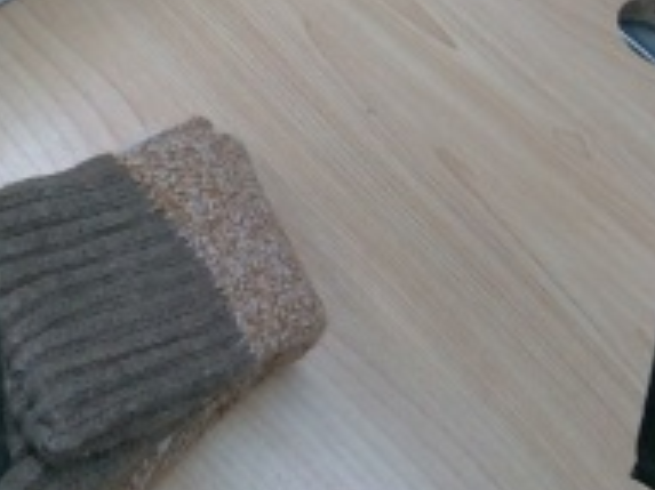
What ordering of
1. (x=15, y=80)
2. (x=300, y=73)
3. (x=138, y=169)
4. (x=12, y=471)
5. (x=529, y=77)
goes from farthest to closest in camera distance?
(x=529, y=77) > (x=300, y=73) > (x=15, y=80) > (x=138, y=169) > (x=12, y=471)

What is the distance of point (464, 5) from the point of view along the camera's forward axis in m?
0.390

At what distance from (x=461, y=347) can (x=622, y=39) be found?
0.201 meters

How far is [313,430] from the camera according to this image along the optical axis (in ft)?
0.905

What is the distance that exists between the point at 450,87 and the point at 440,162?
0.044 metres

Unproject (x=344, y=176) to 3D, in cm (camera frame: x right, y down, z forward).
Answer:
(0.6, -2.9, 32.9)

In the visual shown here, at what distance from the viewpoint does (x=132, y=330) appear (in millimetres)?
205

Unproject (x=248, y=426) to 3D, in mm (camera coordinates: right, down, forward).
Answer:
(-30, 67, 271)

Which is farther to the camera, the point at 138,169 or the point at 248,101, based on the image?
the point at 248,101

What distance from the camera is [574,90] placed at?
14.93 inches

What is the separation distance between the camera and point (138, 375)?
195mm

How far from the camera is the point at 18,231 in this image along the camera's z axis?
203mm

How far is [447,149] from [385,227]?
0.053 metres

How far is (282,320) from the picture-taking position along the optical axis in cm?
22.6

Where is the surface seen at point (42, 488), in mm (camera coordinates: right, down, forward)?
(-75, 64, 187)

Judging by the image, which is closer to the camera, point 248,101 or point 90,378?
point 90,378

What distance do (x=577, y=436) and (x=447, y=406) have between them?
0.175 ft

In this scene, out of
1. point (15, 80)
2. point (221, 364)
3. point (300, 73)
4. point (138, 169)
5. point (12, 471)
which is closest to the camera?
point (12, 471)

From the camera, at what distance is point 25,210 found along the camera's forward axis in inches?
8.15

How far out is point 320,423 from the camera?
10.93 inches

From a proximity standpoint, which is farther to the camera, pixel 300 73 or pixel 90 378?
pixel 300 73

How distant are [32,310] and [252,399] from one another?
0.343 feet

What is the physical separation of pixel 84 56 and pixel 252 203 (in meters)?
0.136
